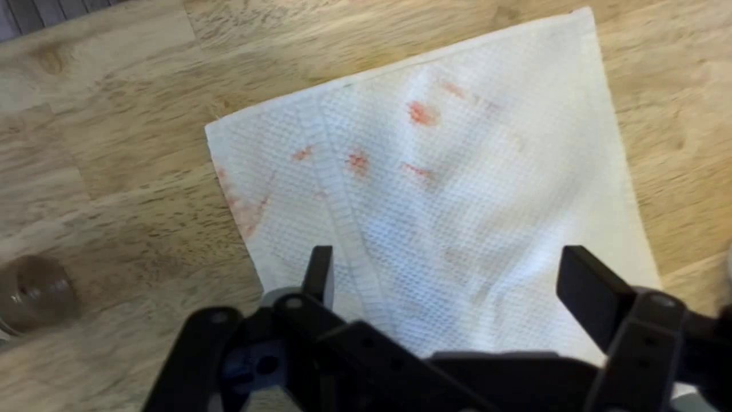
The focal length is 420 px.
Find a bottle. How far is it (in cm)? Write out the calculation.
Location: (35, 295)
Edge pixels: (22, 256), (44, 329)
Span in the image = √((44 − 22)² + (329 − 256)²) = 76 px
Physical span ≈ 4.7 cm
Depth = focal length × physical span ÷ span in the image = 420 × 4.7 ÷ 76 = 26.0 cm
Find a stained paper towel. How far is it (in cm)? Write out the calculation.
Location: (434, 189)
Edge pixels: (256, 271), (629, 176)
Span in the image = √((629 − 256)² + (271 − 176)²) = 385 px
Physical span ≈ 27.3 cm
Depth = focal length × physical span ÷ span in the image = 420 × 27.3 ÷ 385 = 29.8 cm
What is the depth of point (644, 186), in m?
0.309
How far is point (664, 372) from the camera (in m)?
0.082
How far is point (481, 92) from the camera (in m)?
0.286
